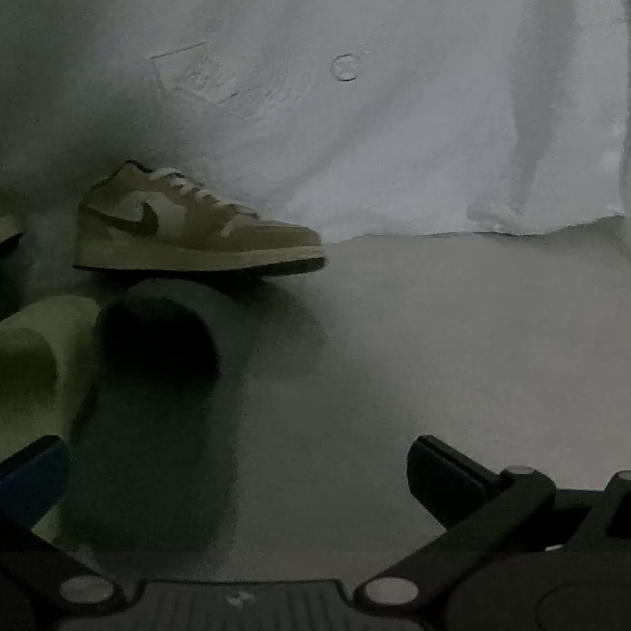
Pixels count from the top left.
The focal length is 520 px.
The estimated width of the tan sneaker seen at (198, 224) is eighty millimetres.
Measured from the camera, the dark slipper seen at (164, 335) is three hundred forty-nine millimetres away.
Comparing the white sheet seen at (413, 45) and the green slipper seen at (19, 361), the more distant object is the white sheet.
